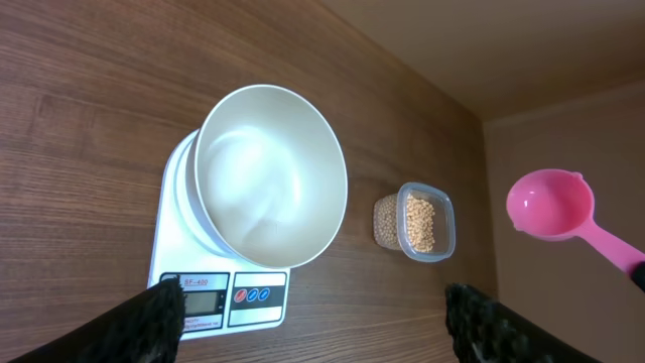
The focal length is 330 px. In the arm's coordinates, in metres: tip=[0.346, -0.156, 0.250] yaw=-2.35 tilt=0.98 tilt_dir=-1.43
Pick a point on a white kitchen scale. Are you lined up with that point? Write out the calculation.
White kitchen scale: at (236, 290)
Spot straight below the gripper: (120, 276)
Gap right in the image ≈ 0.105 m
Gap up in the image ≈ -0.013 m
Image right, in the arm's axes = (cos(yaw), sin(yaw)) = (cos(-2.35), sin(-2.35)) = (-0.703, -0.711)
Image up, in the arm's axes = (-sin(yaw), cos(yaw)) = (0.711, -0.703)
Move = gap right × image right + gap up × image up = 0.105 × (-0.703, -0.711) + (-0.013) × (0.711, -0.703) = (-0.083, -0.066) m
New position = tip + move = (0.346, -0.156) + (-0.083, -0.066) = (0.263, -0.222) m
Distance to move = √((-0.083)² + (-0.066)²) = 0.106 m
Lined up (within 0.02 m)? 0.106 ≥ 0.02, so no
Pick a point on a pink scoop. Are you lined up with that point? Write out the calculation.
Pink scoop: at (549, 201)
Spot straight below the gripper: (120, 276)
Gap right in the image ≈ 0.348 m
Gap up in the image ≈ 0.083 m
Image right, in the arm's axes = (cos(yaw), sin(yaw)) = (cos(-2.35), sin(-2.35)) = (-0.703, -0.711)
Image up, in the arm's axes = (-sin(yaw), cos(yaw)) = (0.711, -0.703)
Move = gap right × image right + gap up × image up = 0.348 × (-0.703, -0.711) + 0.083 × (0.711, -0.703) = (-0.186, -0.306) m
New position = tip + move = (0.346, -0.156) + (-0.186, -0.306) = (0.160, -0.462) m
Distance to move = √((-0.186)² + (-0.306)²) = 0.358 m
Lined up (within 0.02 m)? 0.358 ≥ 0.02, so no
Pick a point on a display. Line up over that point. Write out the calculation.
Display: at (200, 300)
Spot straight below the gripper: (120, 276)
Gap right in the image ≈ 0.068 m
Gap up in the image ≈ -0.022 m
Image right, in the arm's axes = (cos(yaw), sin(yaw)) = (cos(-2.35), sin(-2.35)) = (-0.703, -0.711)
Image up, in the arm's axes = (-sin(yaw), cos(yaw)) = (0.711, -0.703)
Move = gap right × image right + gap up × image up = 0.068 × (-0.703, -0.711) + (-0.022) × (0.711, -0.703) = (-0.063, -0.033) m
New position = tip + move = (0.346, -0.156) + (-0.063, -0.033) = (0.283, -0.189) m
Distance to move = √((-0.063)² + (-0.033)²) = 0.071 m
Lined up already (within 0.02 m)? 0.071 ≥ 0.02, so no
